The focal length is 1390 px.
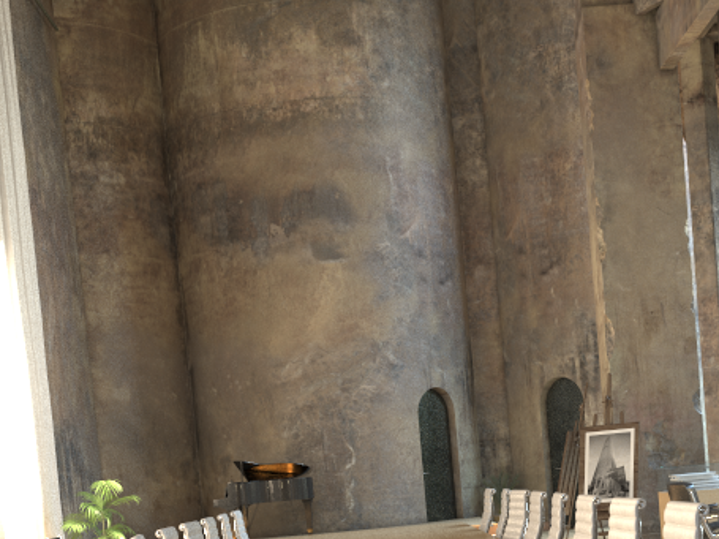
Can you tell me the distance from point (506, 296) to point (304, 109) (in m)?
4.73

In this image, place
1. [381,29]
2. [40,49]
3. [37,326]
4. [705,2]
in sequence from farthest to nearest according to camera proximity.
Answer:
[381,29] → [40,49] → [37,326] → [705,2]

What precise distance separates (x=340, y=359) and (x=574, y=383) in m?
4.07

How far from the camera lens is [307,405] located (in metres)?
23.1

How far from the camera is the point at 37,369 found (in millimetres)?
18593

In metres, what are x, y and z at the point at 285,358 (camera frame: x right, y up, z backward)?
(-1.23, -1.45, -23.31)

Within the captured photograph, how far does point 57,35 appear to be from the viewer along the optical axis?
24.2 meters

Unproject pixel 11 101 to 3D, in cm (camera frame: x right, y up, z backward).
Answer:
(-453, 210, -1942)

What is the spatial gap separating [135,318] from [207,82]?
4.05 meters

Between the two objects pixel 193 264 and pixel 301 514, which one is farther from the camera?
pixel 193 264

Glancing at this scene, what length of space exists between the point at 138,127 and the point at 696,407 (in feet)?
39.4

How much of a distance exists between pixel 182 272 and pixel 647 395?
10762 mm

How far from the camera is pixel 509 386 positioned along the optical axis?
24.9m

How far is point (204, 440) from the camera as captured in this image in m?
24.4

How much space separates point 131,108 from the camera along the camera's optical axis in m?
24.9

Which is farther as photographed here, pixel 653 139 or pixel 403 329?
pixel 403 329

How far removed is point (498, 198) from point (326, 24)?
415 cm

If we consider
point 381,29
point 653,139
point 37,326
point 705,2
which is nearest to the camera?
point 705,2

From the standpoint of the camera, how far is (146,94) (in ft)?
82.9

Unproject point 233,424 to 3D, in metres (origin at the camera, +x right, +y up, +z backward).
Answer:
(-2.15, -2.59, -23.70)

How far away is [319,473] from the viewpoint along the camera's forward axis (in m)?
23.0

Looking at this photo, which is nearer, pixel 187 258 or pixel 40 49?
pixel 40 49

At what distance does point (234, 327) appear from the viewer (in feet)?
78.0
